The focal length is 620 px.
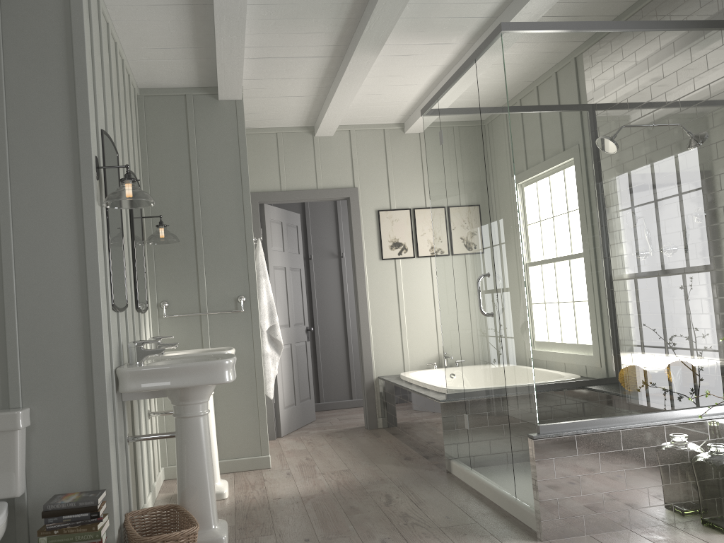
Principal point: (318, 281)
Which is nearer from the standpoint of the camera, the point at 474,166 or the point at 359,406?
the point at 474,166

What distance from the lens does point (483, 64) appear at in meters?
3.13

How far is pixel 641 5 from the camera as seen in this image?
3.69 metres

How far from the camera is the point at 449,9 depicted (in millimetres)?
3641

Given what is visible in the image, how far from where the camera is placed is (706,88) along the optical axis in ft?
10.0

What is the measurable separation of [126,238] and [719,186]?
10.1ft

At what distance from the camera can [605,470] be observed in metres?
2.81

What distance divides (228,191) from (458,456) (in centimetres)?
241

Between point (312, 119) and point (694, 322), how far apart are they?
139 inches

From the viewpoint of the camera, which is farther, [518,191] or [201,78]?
[201,78]

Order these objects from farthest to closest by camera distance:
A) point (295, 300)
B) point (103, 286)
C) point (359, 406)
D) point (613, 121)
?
point (359, 406) → point (295, 300) → point (613, 121) → point (103, 286)

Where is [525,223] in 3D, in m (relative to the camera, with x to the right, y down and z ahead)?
(0.96, -0.26, 2.88)

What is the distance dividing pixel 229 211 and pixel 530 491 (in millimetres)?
2741

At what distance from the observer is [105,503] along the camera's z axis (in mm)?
2589

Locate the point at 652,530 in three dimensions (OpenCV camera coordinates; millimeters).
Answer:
(1488, 1110, 2781)

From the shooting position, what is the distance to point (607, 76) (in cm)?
298

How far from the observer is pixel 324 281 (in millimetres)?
6973

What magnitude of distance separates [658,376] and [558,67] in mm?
1523

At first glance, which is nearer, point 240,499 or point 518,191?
point 518,191

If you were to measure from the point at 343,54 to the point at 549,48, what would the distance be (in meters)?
1.59

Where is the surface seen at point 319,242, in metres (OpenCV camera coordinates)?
(0.02, -0.43, 6.99)

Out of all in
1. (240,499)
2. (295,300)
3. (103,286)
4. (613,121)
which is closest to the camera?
(103,286)

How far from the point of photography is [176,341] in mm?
4433
